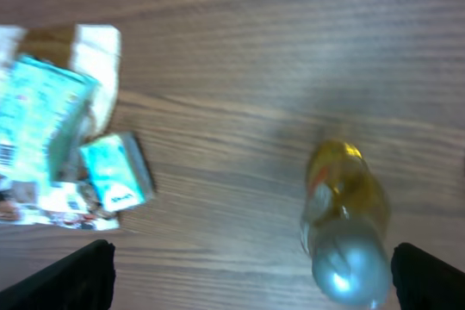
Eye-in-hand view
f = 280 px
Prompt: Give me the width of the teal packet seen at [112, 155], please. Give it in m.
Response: ~0.057 metres

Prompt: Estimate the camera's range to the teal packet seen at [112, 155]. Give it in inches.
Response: ~11.0 inches

